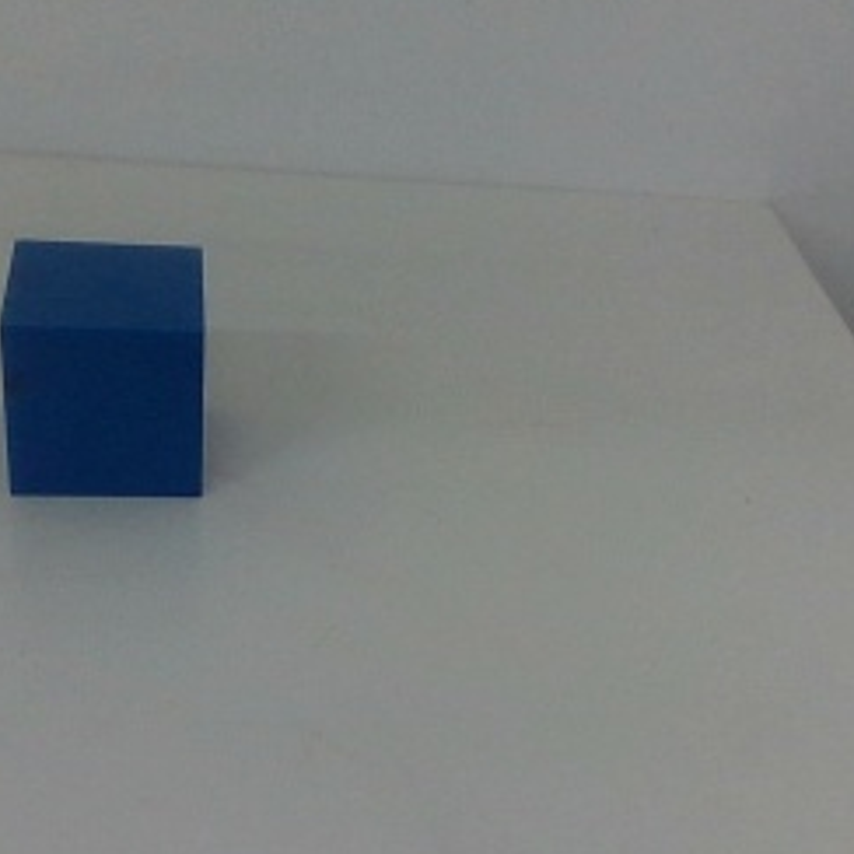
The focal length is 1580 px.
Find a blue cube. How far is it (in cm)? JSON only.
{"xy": [106, 299], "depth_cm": 42.1}
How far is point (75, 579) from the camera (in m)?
0.40
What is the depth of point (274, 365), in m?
0.51
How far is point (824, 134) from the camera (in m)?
0.65
